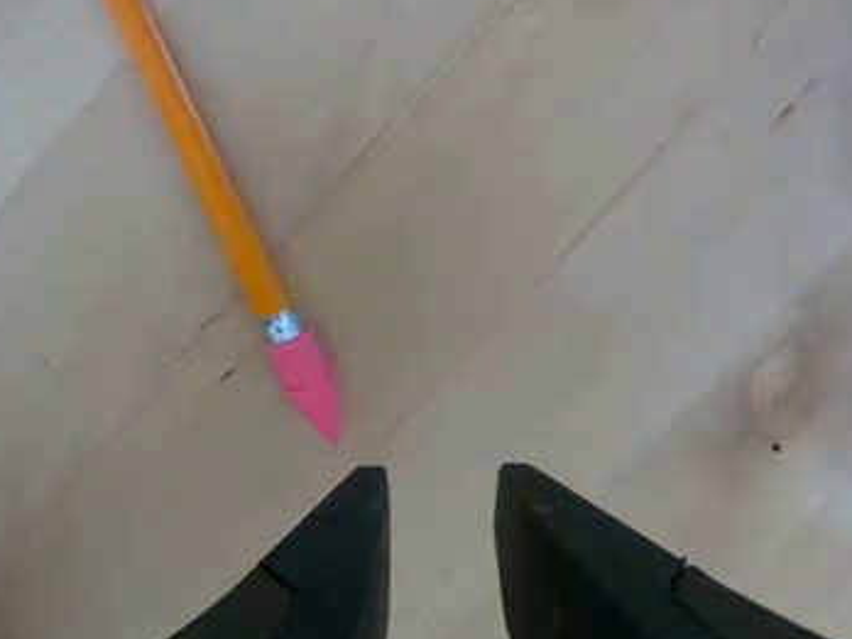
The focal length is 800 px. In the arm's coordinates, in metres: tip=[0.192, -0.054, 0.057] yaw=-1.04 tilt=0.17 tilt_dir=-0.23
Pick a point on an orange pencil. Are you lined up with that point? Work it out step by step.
Orange pencil: at (299, 361)
Spot straight below the gripper: (375, 389)
Gap right in the picture ~ -0.017 m
Gap up in the picture ~ 0.008 m
Picture right, in the arm's axes = (cos(yaw), sin(yaw)) = (cos(-1.04), sin(-1.04)) = (0.506, -0.862)
Picture up, in the arm's axes = (-sin(yaw), cos(yaw)) = (0.862, 0.506)
Move = gap right * picture right + gap up * picture up = -0.017 * (0.506, -0.862) + 0.008 * (0.862, 0.506) = (-0.002, 0.019) m
Goal = tip + move = (0.192, -0.054) + (-0.002, 0.019) = (0.190, -0.035) m
Distance to move = sqrt((-0.002)**2 + 0.019**2) = 0.019 m
Lined up (within 0.02 m)? 0.019 < 0.02, so yes
